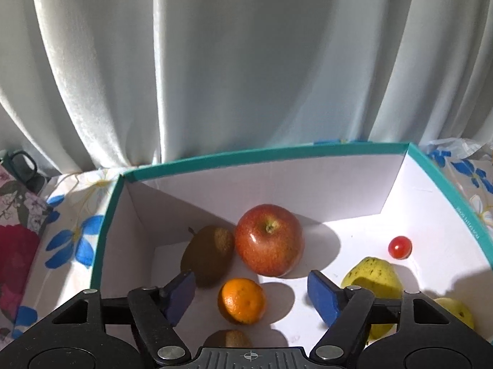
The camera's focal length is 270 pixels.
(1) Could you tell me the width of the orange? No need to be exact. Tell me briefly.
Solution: The orange has a width of 0.04 m.
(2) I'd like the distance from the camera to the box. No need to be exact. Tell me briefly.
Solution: The box appears at a camera distance of 0.17 m.
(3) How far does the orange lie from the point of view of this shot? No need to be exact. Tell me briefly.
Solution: Along the camera's viewing axis, the orange is 0.21 m out.
